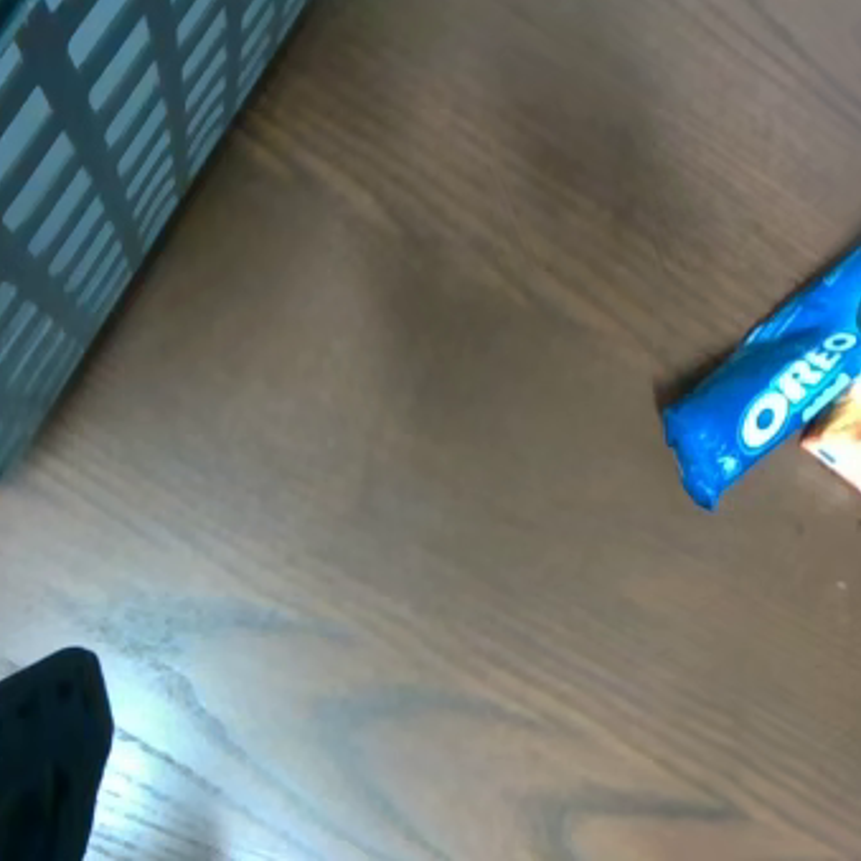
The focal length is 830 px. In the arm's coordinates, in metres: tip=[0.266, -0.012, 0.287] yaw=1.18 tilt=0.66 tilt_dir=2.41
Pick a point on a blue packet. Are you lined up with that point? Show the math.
Blue packet: at (808, 349)
Spot straight below the gripper: (330, 575)
Gap right in the picture ≈ 0.228 m
Gap up in the picture ≈ 0.112 m
Picture right, in the arm's axes = (cos(yaw), sin(yaw)) = (cos(1.18), sin(1.18)) = (0.381, 0.925)
Picture up, in the arm's axes = (-sin(yaw), cos(yaw)) = (-0.925, 0.381)
Move = gap right * picture right + gap up * picture up = 0.228 * (0.381, 0.925) + 0.112 * (-0.925, 0.381) = (-0.017, 0.254) m
Target = tip + move = (0.266, -0.012) + (-0.017, 0.254) = (0.249, 0.242) m
Length of the move = sqrt((-0.017)^2 + 0.254^2) = 0.255 m
Lined up (within 0.02 m)? 0.255 >= 0.02, so no
